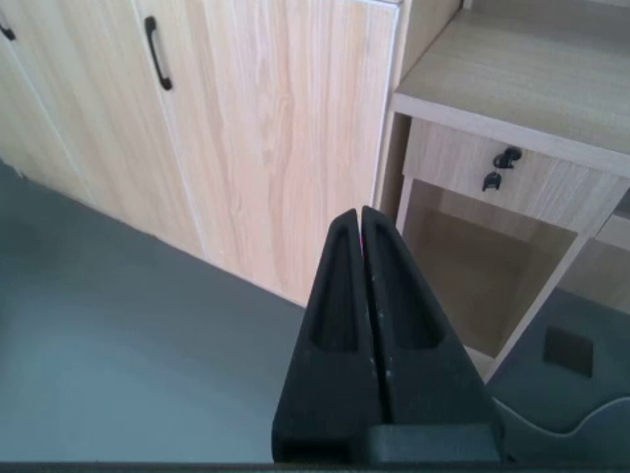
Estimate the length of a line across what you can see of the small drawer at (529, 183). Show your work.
Actual size ≈ 28.2 cm
Opposite edges: (408, 147), (613, 208)
Size in pixels = √((613 - 408)² + (208 - 147)²) = 214 px
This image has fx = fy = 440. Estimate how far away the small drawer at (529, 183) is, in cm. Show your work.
Depth = focal length · actual size / size in pixels = 440 · 28.2 / 214 = 58.0 cm
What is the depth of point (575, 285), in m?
1.190
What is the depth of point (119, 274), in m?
1.156
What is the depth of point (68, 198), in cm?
130.3
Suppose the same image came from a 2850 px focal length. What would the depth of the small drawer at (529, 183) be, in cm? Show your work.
Depth = focal length · actual size / size in pixels = 2850 · 28.2 / 214 = 375.6 cm
